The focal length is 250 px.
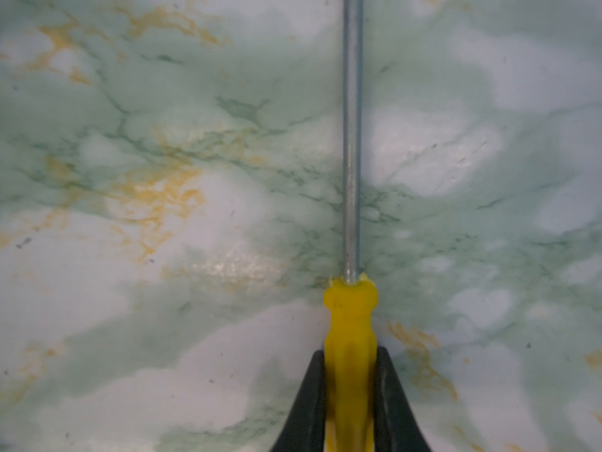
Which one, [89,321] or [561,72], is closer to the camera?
[561,72]

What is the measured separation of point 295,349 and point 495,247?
0.267ft

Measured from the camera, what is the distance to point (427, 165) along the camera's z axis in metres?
0.077

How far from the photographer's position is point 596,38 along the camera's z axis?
61 mm

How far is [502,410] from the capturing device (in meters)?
0.093

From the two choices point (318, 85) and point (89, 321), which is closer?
point (318, 85)

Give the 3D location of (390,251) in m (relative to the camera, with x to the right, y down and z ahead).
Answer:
(0.032, 0.008, 0.085)

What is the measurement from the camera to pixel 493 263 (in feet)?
0.264

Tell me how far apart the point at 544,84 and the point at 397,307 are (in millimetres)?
82

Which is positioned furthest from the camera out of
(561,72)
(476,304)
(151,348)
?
(151,348)

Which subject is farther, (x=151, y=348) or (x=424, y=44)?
(x=151, y=348)

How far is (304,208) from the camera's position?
0.285ft

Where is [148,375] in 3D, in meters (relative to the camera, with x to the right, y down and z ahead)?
(-0.060, 0.056, 0.113)

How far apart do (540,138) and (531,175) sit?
0.036 ft

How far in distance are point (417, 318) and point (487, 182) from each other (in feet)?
0.168

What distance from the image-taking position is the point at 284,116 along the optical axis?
81 millimetres

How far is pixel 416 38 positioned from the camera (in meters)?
0.069

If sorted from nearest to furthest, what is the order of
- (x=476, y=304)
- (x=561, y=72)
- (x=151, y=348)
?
(x=561, y=72) < (x=476, y=304) < (x=151, y=348)

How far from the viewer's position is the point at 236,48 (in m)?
0.078

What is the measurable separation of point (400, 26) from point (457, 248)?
68 millimetres

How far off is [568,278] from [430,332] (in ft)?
0.170

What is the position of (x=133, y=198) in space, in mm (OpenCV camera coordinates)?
(-56, -9, 95)

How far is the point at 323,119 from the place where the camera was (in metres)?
0.079
